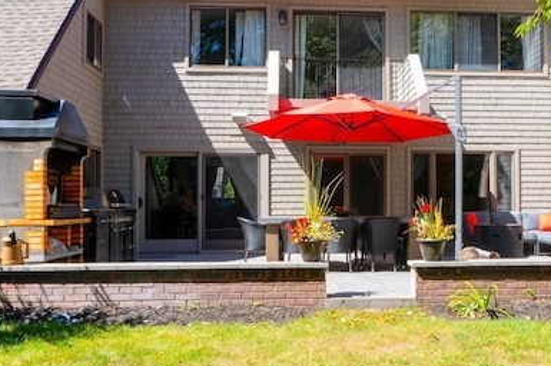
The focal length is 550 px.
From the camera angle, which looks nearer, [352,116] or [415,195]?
[352,116]

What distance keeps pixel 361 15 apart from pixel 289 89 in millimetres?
2287

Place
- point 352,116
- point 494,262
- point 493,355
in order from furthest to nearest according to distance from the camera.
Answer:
point 352,116
point 494,262
point 493,355

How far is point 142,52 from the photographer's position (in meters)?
12.2

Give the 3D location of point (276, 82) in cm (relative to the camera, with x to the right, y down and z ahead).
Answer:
(5, -201, 1111)

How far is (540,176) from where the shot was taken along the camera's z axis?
11.6 m

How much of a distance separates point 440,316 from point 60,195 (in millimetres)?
5462

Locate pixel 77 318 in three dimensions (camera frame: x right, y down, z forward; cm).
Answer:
(-207, 143, 610)

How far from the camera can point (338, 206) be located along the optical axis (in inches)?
469

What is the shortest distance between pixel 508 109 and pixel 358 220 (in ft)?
16.4

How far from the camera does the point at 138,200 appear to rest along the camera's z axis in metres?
12.0

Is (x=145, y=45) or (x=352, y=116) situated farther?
(x=145, y=45)

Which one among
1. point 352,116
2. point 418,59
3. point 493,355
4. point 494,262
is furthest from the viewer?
point 418,59

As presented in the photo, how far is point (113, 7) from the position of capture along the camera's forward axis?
1230cm

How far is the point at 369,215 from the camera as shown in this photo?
12.0 metres

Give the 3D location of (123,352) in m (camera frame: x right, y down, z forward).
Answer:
(-1.26, 1.43, 4.80)

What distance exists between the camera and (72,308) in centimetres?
642

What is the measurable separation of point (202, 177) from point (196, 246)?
1462 mm

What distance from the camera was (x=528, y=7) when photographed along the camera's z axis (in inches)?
463

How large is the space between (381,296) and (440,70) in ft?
23.3

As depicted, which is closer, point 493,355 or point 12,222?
point 493,355

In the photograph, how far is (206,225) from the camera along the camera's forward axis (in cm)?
1200

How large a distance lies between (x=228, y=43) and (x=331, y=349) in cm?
886
